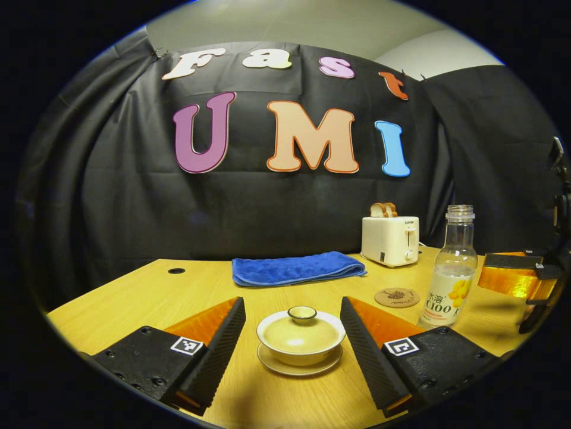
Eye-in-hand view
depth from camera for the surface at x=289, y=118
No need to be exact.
Roughly 62 cm from the viewpoint.
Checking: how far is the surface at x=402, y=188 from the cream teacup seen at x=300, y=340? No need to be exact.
About 77 cm, straight-line.
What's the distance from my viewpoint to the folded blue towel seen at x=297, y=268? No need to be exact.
It's 46 cm away.
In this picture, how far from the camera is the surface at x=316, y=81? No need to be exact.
About 64 cm.
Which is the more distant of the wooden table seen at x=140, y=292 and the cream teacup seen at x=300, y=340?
The wooden table is the more distant one.
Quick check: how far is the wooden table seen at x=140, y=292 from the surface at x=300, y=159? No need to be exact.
Estimated: 66 cm.
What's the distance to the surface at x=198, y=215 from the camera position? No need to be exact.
I'd say 61 cm.
